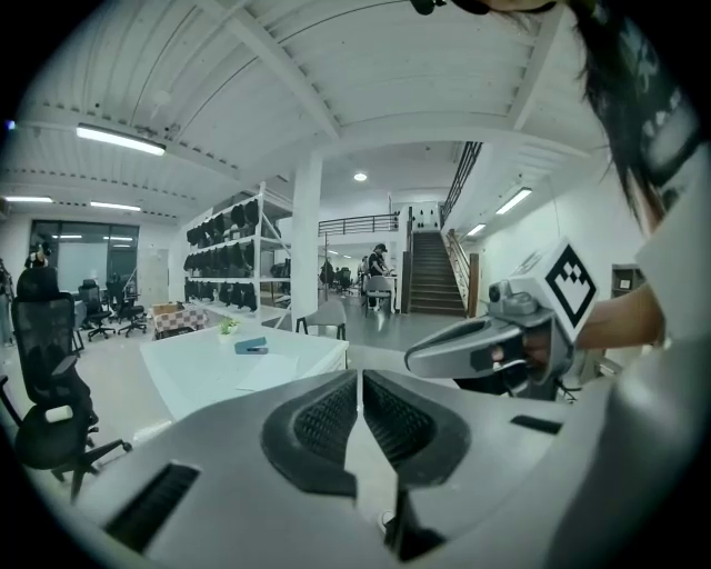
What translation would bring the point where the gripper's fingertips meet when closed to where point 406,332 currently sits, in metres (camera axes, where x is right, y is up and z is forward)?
(0.725, -0.648, 2.313)

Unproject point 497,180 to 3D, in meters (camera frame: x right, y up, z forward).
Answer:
(2.496, 1.895, 2.175)

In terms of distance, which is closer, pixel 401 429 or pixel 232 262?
pixel 401 429

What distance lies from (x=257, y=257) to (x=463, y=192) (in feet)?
13.782

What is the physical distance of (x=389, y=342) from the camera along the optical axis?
208.3 centimetres

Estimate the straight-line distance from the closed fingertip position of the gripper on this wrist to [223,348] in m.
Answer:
0.774

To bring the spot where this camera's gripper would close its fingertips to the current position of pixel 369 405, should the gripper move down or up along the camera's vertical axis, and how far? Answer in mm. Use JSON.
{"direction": "down", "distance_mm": 19}

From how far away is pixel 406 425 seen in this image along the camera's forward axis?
0.064m

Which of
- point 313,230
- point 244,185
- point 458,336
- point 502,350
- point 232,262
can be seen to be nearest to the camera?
point 502,350

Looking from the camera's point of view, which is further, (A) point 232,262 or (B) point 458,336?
(A) point 232,262

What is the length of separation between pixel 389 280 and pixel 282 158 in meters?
2.680

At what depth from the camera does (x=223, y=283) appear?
1.639 meters

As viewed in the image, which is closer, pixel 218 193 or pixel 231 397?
pixel 231 397

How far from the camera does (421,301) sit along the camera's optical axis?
3.614m

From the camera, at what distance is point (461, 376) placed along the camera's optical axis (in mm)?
124

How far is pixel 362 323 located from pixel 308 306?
1229 mm

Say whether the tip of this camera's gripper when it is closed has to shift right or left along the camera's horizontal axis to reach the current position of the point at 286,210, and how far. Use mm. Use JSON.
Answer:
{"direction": "left", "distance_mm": 877}

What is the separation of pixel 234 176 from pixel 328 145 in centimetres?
178.1

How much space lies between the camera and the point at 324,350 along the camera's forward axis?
0.664 metres

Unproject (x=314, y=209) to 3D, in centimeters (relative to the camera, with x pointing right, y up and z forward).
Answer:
(-51.7, 94.1, 190.8)

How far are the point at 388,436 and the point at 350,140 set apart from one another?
7.734ft

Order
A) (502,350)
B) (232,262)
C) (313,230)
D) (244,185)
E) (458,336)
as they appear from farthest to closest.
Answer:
(244,185)
(313,230)
(232,262)
(458,336)
(502,350)

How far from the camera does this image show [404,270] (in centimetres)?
341.7

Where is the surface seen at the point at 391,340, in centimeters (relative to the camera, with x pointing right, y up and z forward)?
(45.6, -72.4, 214.8)

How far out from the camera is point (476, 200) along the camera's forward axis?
9.918 ft

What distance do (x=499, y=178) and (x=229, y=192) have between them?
4980mm

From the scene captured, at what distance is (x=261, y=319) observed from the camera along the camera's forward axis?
1556mm
